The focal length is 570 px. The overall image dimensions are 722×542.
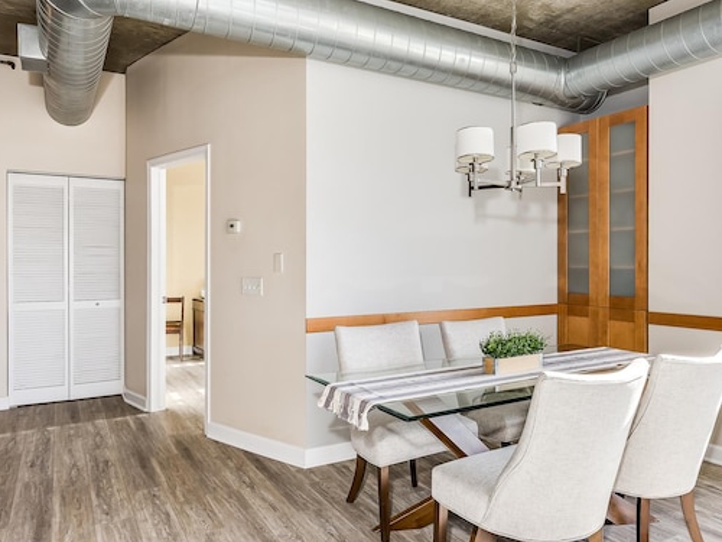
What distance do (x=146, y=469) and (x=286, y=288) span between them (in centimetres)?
143

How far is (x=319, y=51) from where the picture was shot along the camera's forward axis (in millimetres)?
3373

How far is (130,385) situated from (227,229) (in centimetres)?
217

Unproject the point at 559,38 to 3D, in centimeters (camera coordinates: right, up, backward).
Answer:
(165, 194, -462)

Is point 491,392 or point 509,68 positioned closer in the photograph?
point 491,392

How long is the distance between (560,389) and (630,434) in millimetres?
728

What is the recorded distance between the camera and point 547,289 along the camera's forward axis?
478cm

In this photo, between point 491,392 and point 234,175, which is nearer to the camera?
point 491,392

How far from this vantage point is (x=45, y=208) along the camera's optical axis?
17.6 ft

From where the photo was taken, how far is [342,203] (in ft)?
12.3

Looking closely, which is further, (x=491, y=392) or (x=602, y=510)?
(x=491, y=392)

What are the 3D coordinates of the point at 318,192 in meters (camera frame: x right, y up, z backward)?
(-0.27, 0.50, -3.67)

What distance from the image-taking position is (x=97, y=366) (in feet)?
18.3

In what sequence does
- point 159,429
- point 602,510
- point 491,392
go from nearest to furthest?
point 602,510 → point 491,392 → point 159,429

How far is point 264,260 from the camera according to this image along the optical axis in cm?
391

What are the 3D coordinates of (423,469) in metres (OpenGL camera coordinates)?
(0.41, -1.28, -3.68)

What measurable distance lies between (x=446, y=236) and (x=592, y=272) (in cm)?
126

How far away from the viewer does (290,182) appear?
12.2 feet

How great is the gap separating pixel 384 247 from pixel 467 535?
75.2 inches

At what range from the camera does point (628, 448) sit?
2.28 m

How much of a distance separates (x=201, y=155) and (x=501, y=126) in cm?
236

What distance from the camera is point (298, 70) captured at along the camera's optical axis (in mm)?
3643

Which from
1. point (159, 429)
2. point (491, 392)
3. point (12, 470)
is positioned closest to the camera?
point (491, 392)
